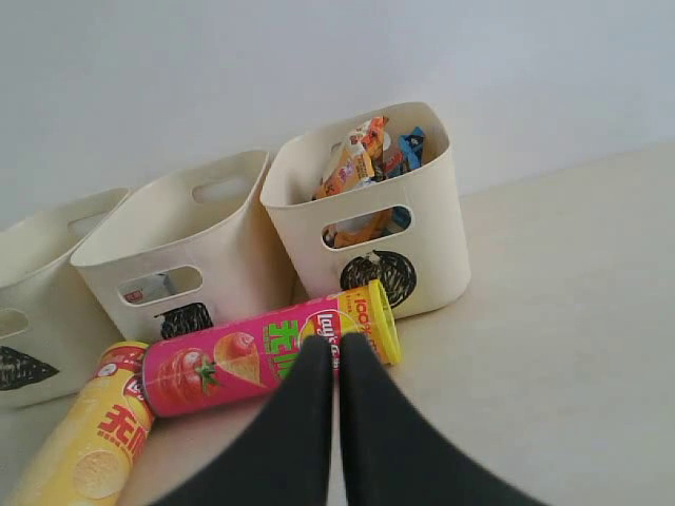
Prompt: Next: depth of point (323, 92) minus depth of point (507, 292). Measure in cm.
Response: 14.3 cm

Prompt: Guess how far point (44, 143) is from the lens. Measure in cm.
Response: 66.4 cm

Prompt: Point (673, 255) is how far from the camera? Measure in cm.
Response: 45.0 cm

